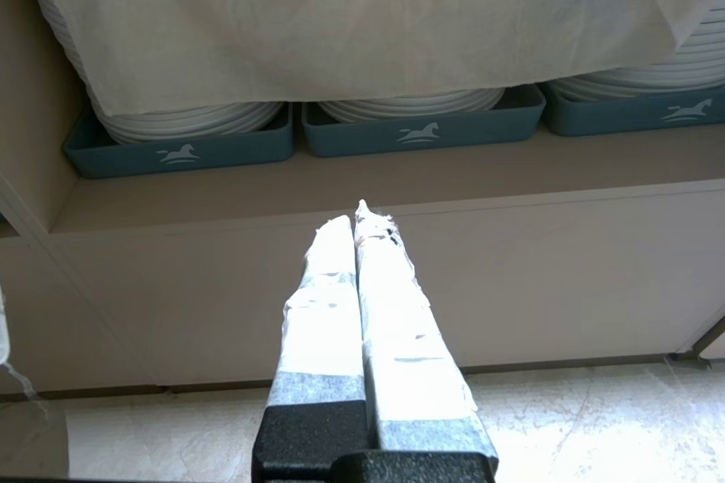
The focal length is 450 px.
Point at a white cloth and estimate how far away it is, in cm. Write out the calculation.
Position in the image: (177, 54)
Opposite edges: (80, 57), (666, 57)
Span in the image = 666 - 80 = 586 px
True span ≈ 53.3 cm
Distance = focal length × true span / span in the image = 450 × 53.3 / 586 = 40.9 cm
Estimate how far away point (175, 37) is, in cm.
39.8
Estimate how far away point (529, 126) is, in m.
0.47
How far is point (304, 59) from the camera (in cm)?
40.2
